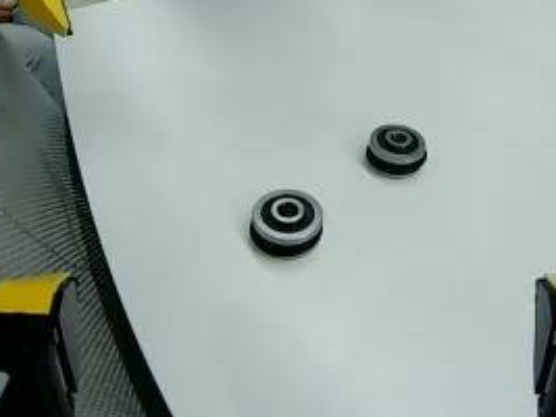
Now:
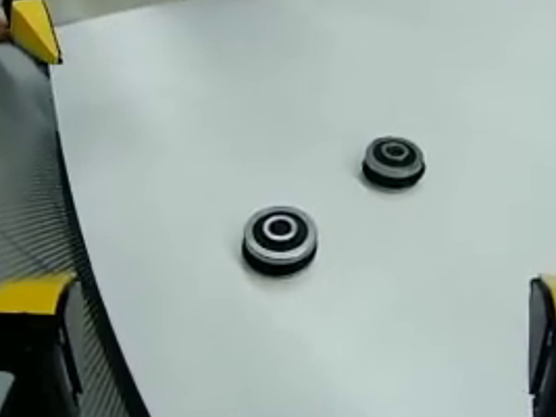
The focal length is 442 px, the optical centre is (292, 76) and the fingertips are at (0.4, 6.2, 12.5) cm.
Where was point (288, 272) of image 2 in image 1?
[294, 253]
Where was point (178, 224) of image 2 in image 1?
[186, 205]
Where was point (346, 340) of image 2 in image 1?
[350, 321]
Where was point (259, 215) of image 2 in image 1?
[267, 198]
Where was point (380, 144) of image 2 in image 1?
[383, 131]
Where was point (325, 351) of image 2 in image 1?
[330, 331]
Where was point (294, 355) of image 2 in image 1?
[300, 334]
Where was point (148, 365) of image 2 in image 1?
[158, 342]
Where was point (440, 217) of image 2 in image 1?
[441, 206]
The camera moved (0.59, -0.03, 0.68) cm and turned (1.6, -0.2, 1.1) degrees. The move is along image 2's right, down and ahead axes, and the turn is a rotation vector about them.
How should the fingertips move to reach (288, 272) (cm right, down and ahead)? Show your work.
Match in image 1: (294, 253)
Lens distortion: too large to triangulate
Depth by eye: about 22.8 cm
Right of the camera: about -0.2 cm
Down from the camera: about 10.8 cm
Offset = (right, down, depth) - fingertips = (-0.2, 10.8, 22.8) - (0.4, 6.2, 12.5) = (-0.6, 4.6, 10.3) cm
Between the fingers? no
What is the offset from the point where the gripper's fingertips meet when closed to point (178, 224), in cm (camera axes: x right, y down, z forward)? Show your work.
Match in image 1: (186, 205)
Lens distortion: too large to triangulate
Depth by eye: about 26.5 cm
Right of the camera: about -7.3 cm
Down from the camera: about 9.4 cm
Offset = (right, down, depth) - fingertips = (-7.3, 9.4, 26.5) - (0.4, 6.2, 12.5) = (-7.7, 3.2, 14.0) cm
Between the fingers? no
